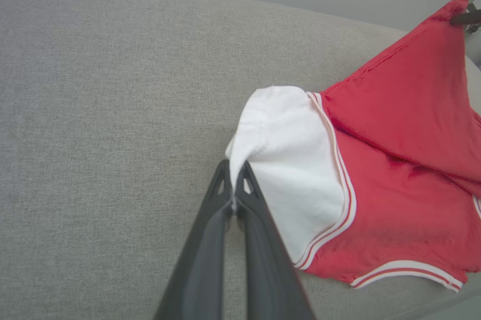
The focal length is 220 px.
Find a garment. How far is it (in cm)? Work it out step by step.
Pixel: (374, 152)
Endpoints: (345, 79), (437, 281)
Size in pixels = sqrt((437 - 345)**2 + (281 - 79)**2) = 222 px
Physical size ~ 25.1 cm
Distance from the camera = focal length * physical size / size in pixels = 220 * 25.1 / 222 = 24.9 cm
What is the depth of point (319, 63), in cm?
31.6
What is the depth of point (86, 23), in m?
0.261
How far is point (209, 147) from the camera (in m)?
0.223
